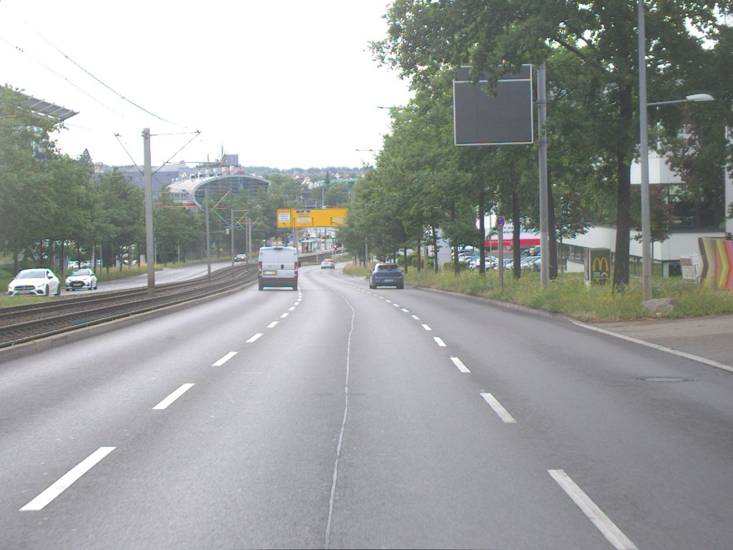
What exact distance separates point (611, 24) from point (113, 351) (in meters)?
17.5

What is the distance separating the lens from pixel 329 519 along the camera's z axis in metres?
8.85

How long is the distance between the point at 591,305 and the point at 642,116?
17.5 ft

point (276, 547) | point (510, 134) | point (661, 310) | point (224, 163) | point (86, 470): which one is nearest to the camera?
point (276, 547)

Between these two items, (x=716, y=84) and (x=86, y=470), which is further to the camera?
(x=716, y=84)

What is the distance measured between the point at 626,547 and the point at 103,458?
4.67 metres

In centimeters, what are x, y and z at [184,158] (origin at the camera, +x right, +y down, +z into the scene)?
(-812, -517, 6992)

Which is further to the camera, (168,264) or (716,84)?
(168,264)

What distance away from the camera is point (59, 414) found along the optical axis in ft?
48.6

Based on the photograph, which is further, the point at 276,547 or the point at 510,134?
the point at 510,134

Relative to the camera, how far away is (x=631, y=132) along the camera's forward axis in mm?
37931

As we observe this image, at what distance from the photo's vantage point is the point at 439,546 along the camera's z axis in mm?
8213

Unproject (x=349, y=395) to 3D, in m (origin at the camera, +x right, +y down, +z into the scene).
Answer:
(-0.18, 1.27, 16.61)

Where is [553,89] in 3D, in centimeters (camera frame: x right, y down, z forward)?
(569, -562, 4789)

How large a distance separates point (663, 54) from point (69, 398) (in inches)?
975

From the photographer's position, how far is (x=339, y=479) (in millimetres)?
10512

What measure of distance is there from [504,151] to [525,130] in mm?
4952

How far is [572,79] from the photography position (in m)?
50.2

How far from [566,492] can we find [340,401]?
6.09m

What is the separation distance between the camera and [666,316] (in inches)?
1288

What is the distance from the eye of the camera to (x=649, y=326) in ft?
103

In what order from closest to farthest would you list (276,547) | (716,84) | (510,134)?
(276,547) → (716,84) → (510,134)

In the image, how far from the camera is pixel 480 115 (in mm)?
47931
